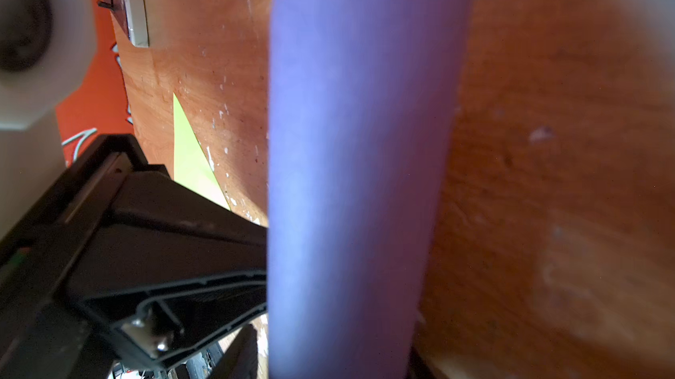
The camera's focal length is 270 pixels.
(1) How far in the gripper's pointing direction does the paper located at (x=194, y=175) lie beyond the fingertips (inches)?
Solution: 6.9 in
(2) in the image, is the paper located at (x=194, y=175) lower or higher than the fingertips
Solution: Higher
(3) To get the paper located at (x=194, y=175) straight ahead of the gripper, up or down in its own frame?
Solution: Down
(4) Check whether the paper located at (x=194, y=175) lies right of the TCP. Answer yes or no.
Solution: No
